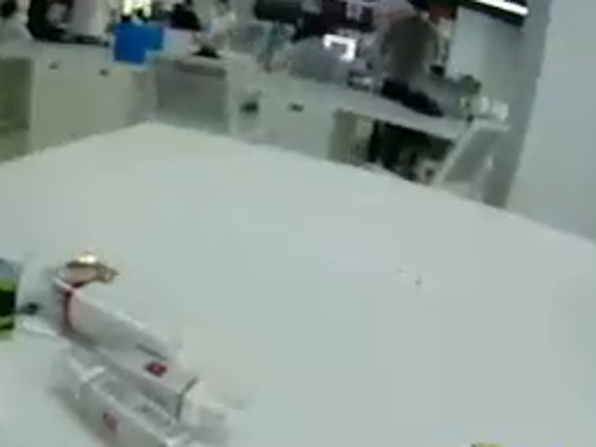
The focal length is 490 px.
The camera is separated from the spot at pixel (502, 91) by 17.9 feet.
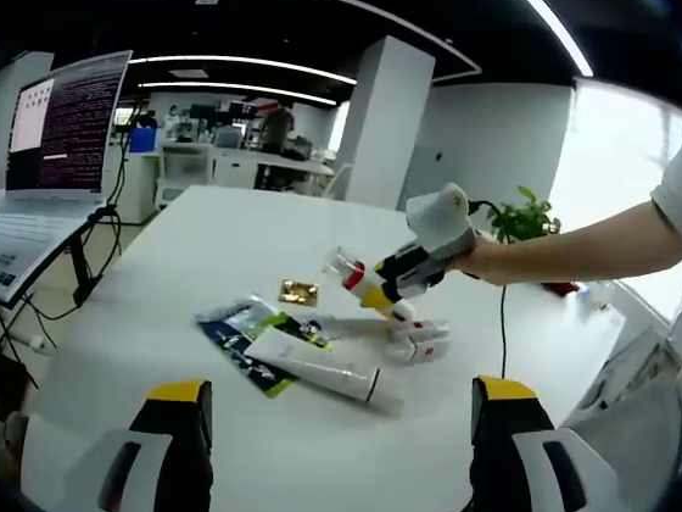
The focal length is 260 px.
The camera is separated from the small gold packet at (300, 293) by 1.5 feet.
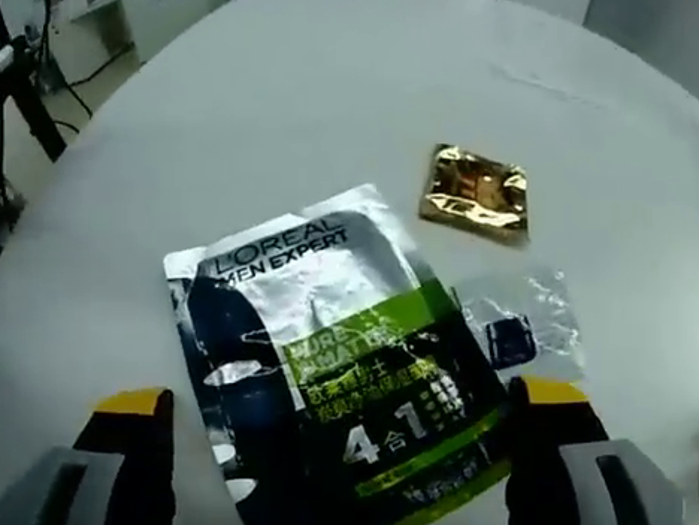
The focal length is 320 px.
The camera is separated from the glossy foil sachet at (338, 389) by 0.4 feet.
